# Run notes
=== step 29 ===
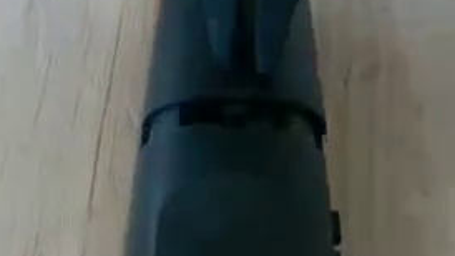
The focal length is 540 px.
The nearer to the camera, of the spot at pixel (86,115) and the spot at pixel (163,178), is the spot at pixel (163,178).
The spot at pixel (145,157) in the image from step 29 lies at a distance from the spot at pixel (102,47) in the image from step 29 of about 6.3 centimeters.
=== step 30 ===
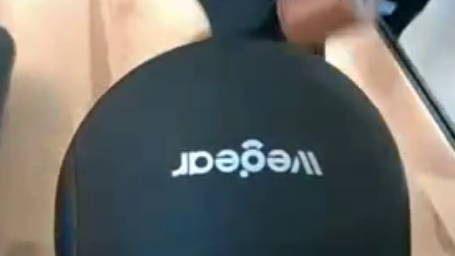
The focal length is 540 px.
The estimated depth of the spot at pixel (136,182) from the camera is 7.9 centimeters.
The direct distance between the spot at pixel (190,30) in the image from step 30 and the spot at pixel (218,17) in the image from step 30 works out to 18.3 centimeters.
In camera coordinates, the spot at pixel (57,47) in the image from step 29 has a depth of 16.2 centimeters.
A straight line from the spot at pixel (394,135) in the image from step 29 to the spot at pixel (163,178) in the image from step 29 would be 6.9 centimeters long.
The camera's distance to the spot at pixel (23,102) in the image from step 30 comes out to 20.9 centimeters.
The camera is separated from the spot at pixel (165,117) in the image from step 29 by 11.3 centimeters.
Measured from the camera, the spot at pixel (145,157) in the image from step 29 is 11.0 centimeters away.
